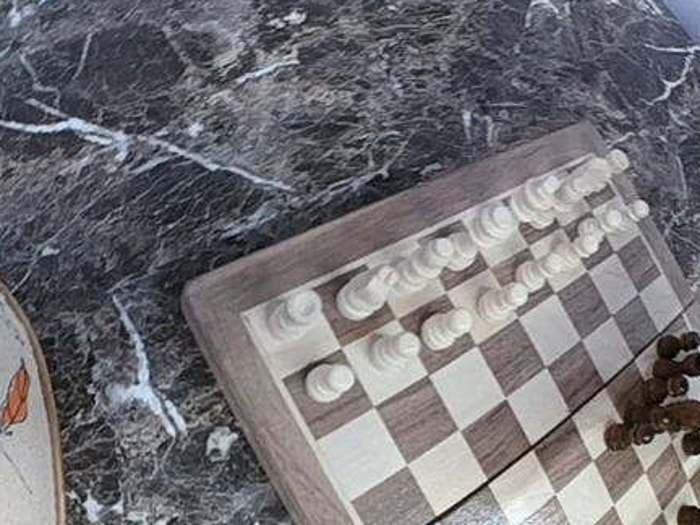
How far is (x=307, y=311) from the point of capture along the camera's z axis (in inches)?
9.30

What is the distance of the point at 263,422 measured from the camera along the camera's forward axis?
8.73 inches

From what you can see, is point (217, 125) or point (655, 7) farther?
point (655, 7)

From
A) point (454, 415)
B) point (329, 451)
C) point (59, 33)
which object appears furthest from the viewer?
point (59, 33)

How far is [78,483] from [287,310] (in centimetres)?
12.2

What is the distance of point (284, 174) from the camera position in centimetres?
29.2

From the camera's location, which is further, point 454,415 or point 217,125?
point 217,125

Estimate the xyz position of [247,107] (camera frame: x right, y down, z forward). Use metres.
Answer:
(-0.057, -0.086, 0.299)

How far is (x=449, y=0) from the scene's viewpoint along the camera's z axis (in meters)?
0.384

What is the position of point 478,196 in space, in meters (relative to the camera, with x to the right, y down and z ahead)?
(0.070, -0.036, 0.296)

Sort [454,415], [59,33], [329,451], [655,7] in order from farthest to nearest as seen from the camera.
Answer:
1. [655,7]
2. [59,33]
3. [454,415]
4. [329,451]

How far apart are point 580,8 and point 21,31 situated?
45.1 cm

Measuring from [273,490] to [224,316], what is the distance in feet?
0.270

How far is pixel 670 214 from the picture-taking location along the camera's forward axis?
0.385m

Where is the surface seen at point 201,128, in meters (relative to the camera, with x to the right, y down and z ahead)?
(-0.080, -0.072, 0.287)

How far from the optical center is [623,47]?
1.455 feet

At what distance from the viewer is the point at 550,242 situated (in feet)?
0.989

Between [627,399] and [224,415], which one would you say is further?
[627,399]

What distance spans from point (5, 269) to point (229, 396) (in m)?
0.125

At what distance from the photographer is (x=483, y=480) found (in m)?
0.241

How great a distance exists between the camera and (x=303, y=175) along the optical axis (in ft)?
0.970

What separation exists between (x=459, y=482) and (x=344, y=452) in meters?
0.057

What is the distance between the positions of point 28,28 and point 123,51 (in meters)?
0.065
